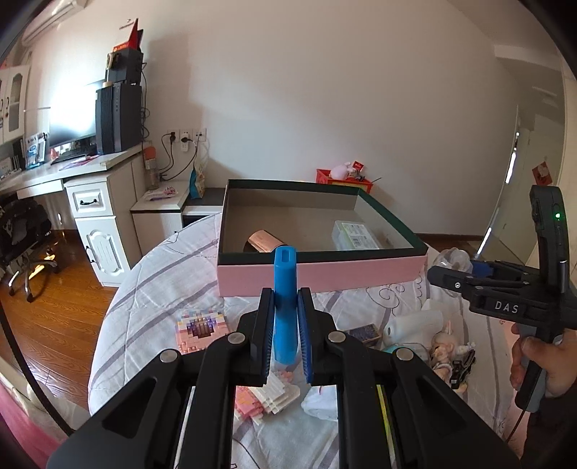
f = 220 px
Q: Is the spot at pixel (267, 239) less than 40 cm away from where the picture was taken?
A: yes
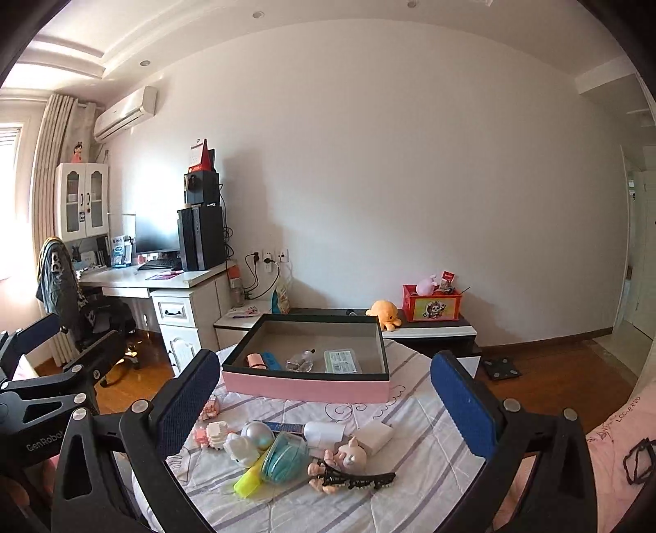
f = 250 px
Q: Is the spot at pixel (264, 130) less than 63 cm away from where the picture was taken?
A: no
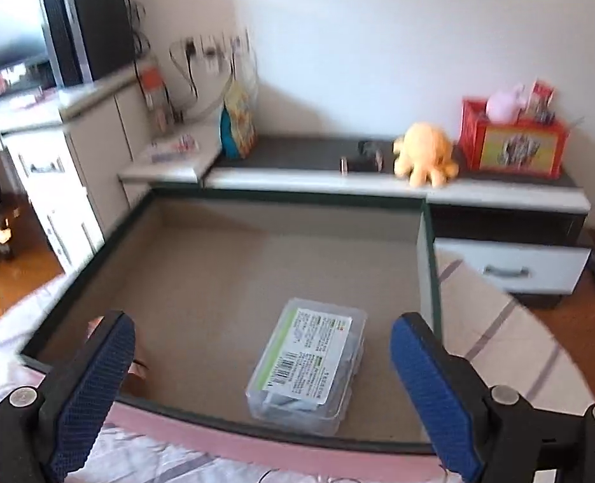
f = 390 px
Q: Is the spot at pixel (109, 144) less than 50 cm away from where the picture was taken?
A: no
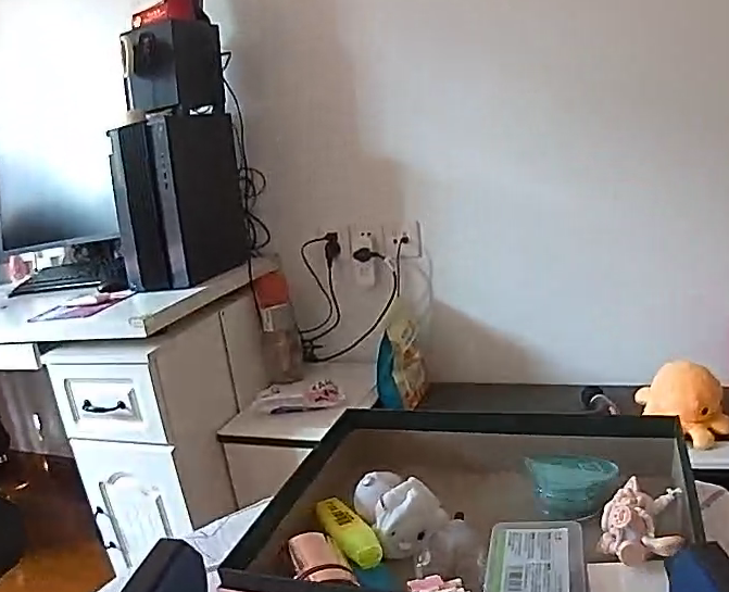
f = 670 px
Q: Is the spot at pixel (463, 137) less than 80 cm away from where the picture was taken?
A: no
